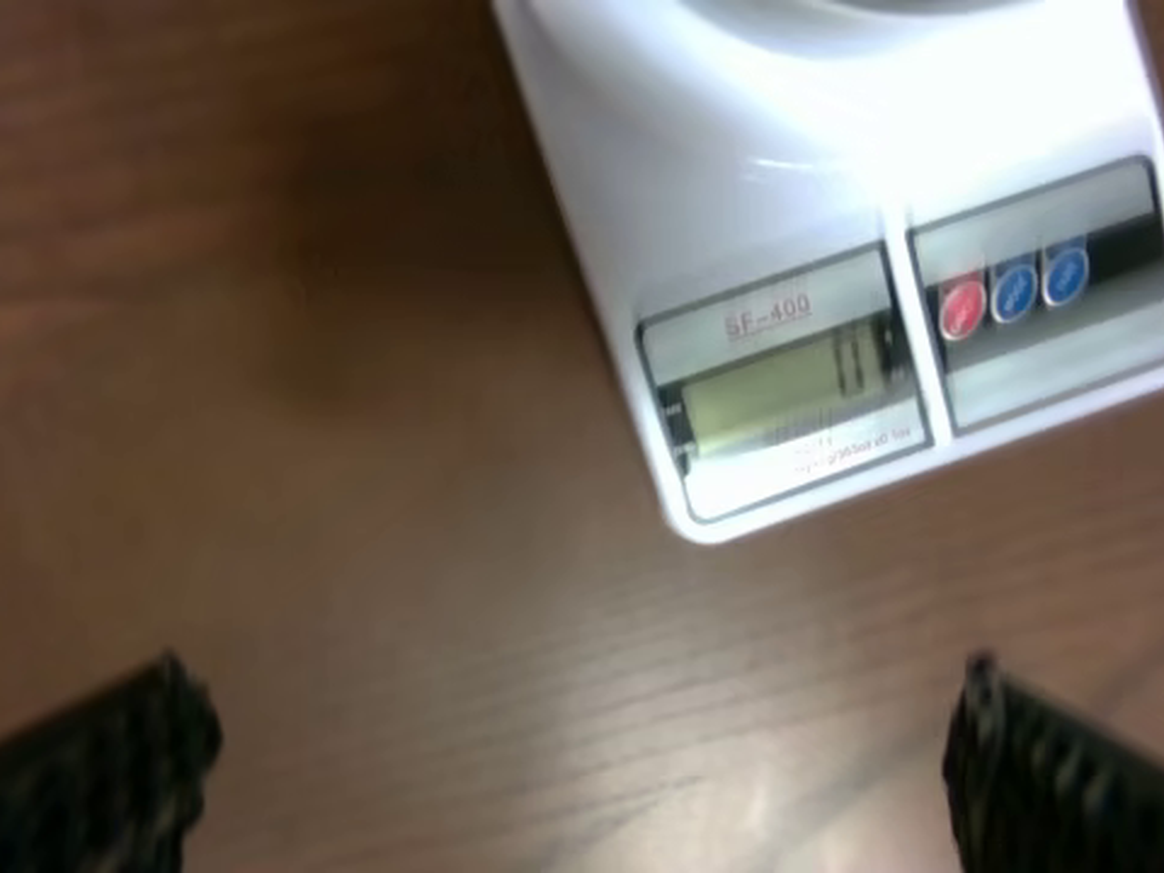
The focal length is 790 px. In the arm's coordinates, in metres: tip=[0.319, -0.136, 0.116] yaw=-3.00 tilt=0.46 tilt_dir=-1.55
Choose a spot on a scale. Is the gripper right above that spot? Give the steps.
Scale: pixel (862, 173)
Going straight down, the gripper lands at: (556, 557)
Offset right in the image ≈ 0.075 m
Offset up in the image ≈ 0.100 m
Image right, in the arm's axes = (cos(yaw), sin(yaw)) = (cos(-3.00), sin(-3.00)) = (-0.990, -0.141)
Image up, in the arm's axes = (-sin(yaw), cos(yaw)) = (0.141, -0.990)
Move = offset right × image right + offset up × image up = 0.075 × (-0.990, -0.141) + 0.100 × (0.141, -0.990) = (-0.060, -0.110) m
Goal = tip + move = (0.319, -0.136) + (-0.060, -0.110) = (0.259, -0.246) m
Length of the move = √((-0.060)² + (-0.110)²) = 0.125 m
Lined up (within 0.02 m)? 0.125 ≥ 0.02, so no
